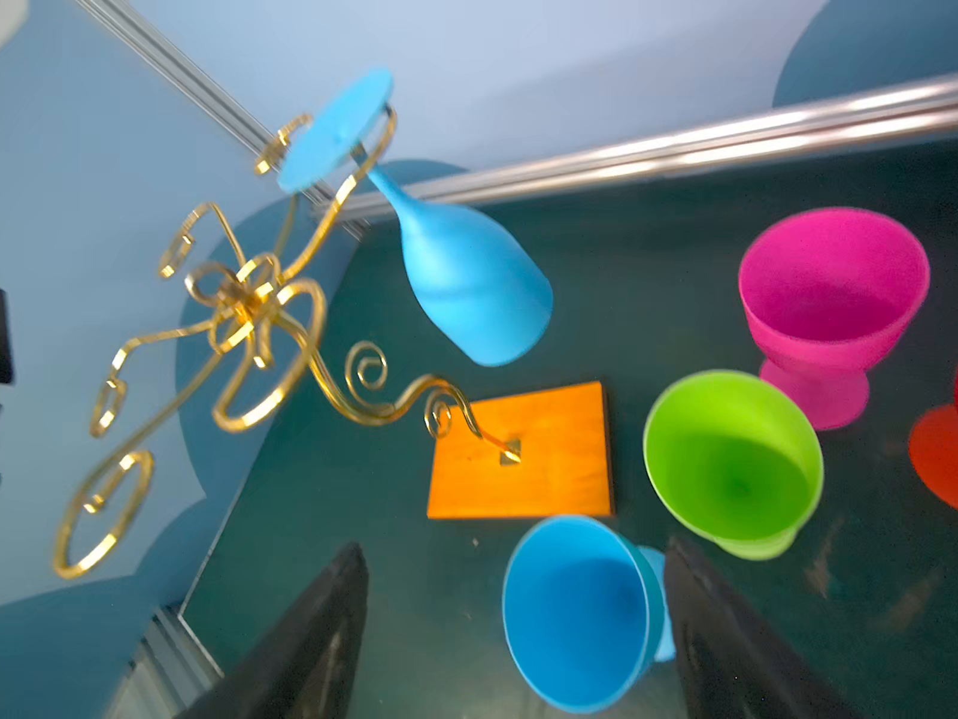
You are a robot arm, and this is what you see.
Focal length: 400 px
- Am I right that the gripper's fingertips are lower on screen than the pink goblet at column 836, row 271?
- yes
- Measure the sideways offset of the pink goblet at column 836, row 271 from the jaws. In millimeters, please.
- 218 mm to the right
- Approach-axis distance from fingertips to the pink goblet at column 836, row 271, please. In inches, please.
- roughly 7.4 in
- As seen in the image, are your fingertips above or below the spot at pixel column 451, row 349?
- below
